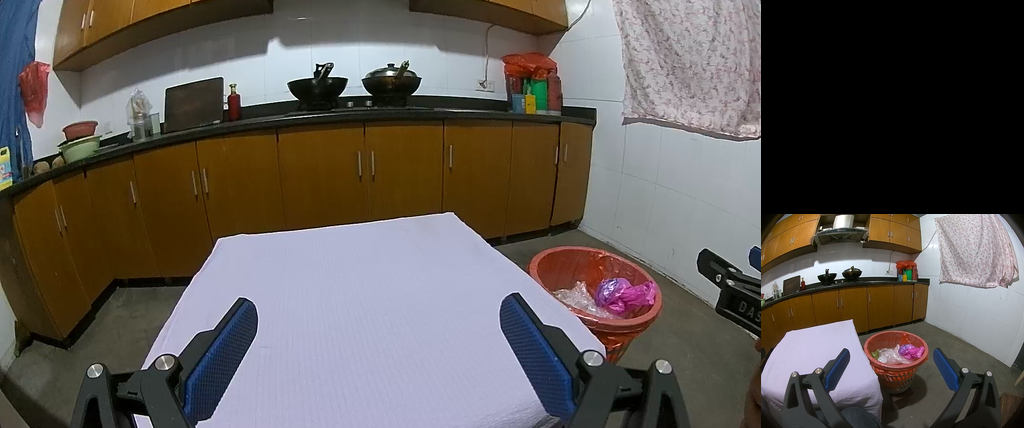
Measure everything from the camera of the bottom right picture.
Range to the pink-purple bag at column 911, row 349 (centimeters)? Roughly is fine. 43 centimeters
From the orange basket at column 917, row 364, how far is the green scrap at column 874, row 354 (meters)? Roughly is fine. 0.19 meters
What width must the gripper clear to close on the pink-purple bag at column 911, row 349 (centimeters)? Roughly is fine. 7 centimeters
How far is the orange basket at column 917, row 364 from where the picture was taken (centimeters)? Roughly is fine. 33 centimeters
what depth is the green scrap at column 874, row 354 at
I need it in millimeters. 422 millimeters
